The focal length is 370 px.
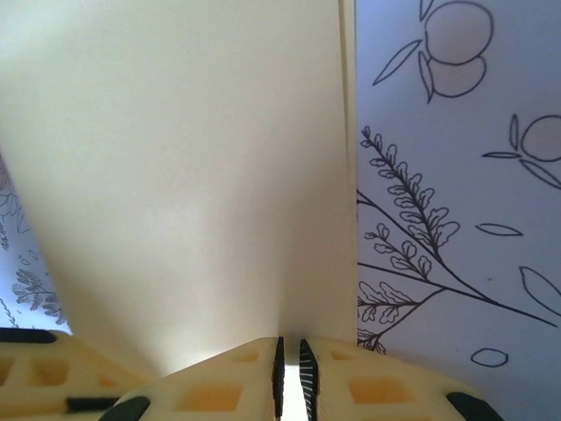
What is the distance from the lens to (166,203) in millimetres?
98

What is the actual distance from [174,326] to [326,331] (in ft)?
0.17

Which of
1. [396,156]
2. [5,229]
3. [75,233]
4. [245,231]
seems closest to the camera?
[396,156]

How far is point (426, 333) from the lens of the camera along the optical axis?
0.07 meters

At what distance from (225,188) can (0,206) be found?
0.12 meters

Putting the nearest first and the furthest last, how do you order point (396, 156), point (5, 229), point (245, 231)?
point (396, 156)
point (245, 231)
point (5, 229)

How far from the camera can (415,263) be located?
0.228 ft

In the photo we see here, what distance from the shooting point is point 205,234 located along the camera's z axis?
9.5 centimetres

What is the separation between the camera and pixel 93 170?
109 millimetres

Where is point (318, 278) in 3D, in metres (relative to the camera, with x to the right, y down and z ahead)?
(0.008, 0.015, 0.082)

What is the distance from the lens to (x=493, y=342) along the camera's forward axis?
67 millimetres

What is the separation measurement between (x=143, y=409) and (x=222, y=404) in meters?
0.02

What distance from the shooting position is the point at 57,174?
0.12 meters

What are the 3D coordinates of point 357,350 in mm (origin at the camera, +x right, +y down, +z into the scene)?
(17, 30, 79)

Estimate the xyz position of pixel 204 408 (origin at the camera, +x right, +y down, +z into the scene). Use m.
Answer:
(-0.014, 0.037, 0.070)

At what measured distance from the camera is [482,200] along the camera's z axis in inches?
2.36

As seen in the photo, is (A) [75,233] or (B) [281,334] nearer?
(B) [281,334]

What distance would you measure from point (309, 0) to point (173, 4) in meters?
0.03

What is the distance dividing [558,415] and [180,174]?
0.09 meters

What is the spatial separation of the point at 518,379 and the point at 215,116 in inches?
3.12

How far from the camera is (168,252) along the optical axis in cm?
10.5

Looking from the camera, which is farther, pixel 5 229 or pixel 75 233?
pixel 5 229

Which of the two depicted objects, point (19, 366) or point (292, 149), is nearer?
point (292, 149)
